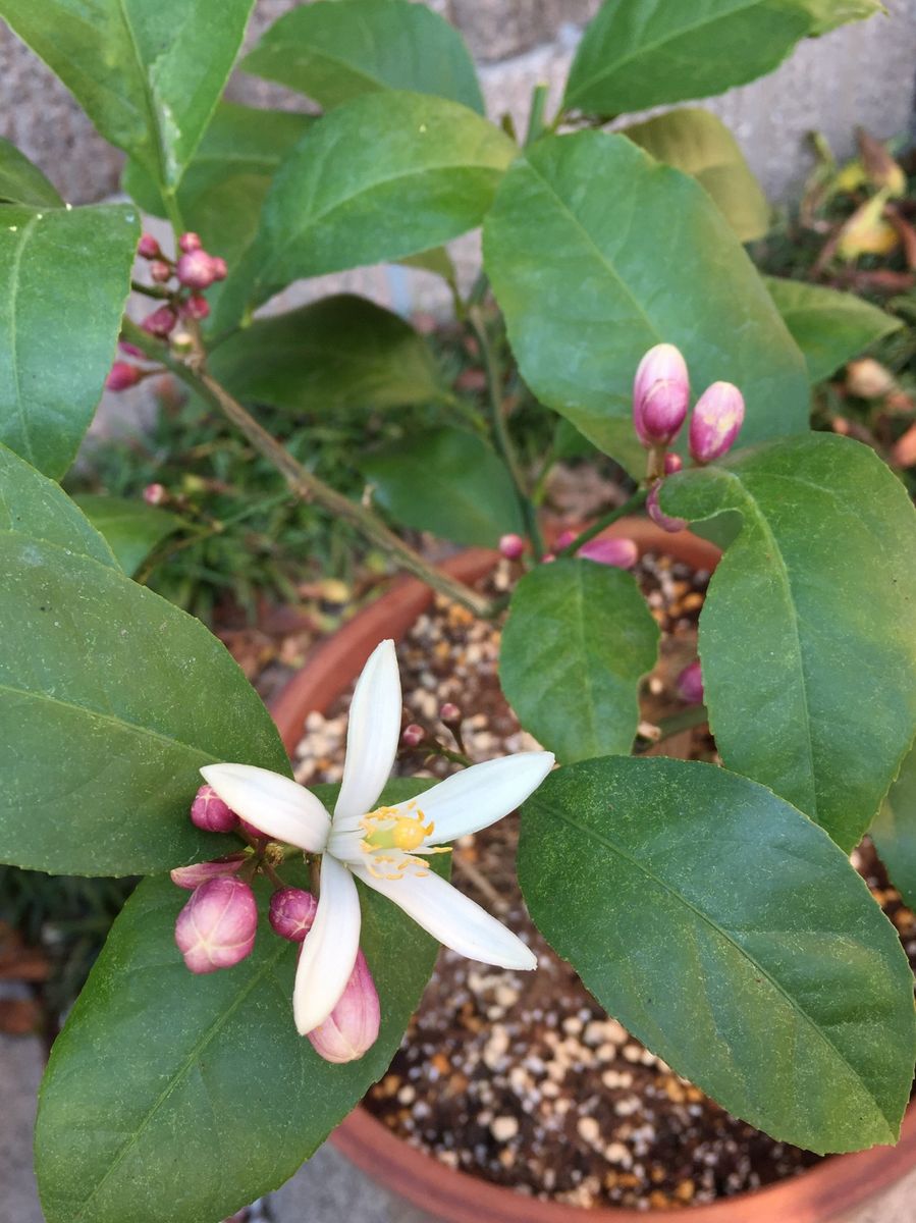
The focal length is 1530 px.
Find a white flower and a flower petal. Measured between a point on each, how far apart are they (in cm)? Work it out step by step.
White flower: at (380, 839), depth ~ 21.4 cm
Flower petal: at (371, 736), depth ~ 21.6 cm
Gap in the image plane ~ 1.4 cm
Depth gap = 21.6 - 21.4 = 0.2 cm
Straight-line distance = sqrt(gap in the image plane**2 + depth gap**2) = sqrt(1.4**2 + 0.2**2) = 1.4 cm
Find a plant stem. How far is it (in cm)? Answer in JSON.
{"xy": [305, 476], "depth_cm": 28.7}
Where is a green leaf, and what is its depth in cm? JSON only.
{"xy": [630, 288], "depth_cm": 25.1}
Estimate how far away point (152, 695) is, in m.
0.197
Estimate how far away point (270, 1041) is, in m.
0.209
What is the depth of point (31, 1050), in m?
0.428
